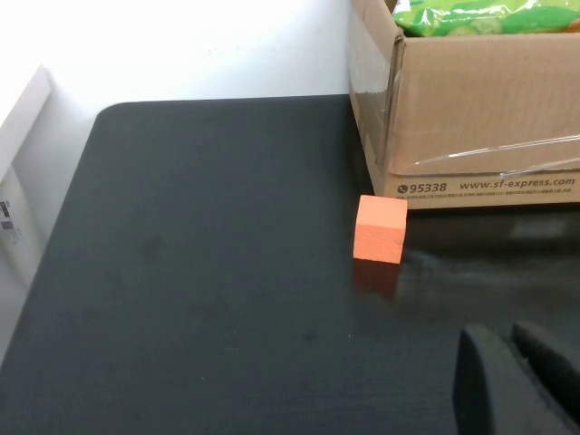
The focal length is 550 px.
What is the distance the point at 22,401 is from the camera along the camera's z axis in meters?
0.340

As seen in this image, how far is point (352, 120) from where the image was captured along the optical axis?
595 mm

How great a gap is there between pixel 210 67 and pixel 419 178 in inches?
11.37

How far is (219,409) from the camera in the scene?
0.334m

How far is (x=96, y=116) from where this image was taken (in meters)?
0.641

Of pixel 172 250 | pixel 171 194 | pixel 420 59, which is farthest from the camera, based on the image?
pixel 171 194

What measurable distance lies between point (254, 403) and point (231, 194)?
214 mm

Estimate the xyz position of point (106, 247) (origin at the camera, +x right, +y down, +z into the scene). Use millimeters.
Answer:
(-146, 19, 445)

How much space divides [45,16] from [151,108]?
13.7 centimetres

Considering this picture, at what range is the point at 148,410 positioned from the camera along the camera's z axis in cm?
33.4

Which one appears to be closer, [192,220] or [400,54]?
[400,54]

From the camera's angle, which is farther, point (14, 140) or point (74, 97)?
point (74, 97)

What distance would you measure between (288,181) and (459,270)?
0.575 ft

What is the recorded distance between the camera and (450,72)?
38.3 centimetres

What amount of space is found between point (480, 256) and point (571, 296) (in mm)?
69

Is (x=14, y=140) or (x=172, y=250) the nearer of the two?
(x=172, y=250)

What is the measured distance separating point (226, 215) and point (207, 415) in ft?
0.623

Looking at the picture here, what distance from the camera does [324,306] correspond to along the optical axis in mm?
395

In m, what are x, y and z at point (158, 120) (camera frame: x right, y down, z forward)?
(-0.140, -0.113, 0.598)

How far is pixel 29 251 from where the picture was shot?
2.118ft

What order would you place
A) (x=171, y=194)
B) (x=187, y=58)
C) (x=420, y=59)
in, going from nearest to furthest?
(x=420, y=59), (x=171, y=194), (x=187, y=58)

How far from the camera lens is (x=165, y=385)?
34.7 cm

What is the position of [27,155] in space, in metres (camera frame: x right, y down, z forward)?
(-0.313, -0.084, 0.668)
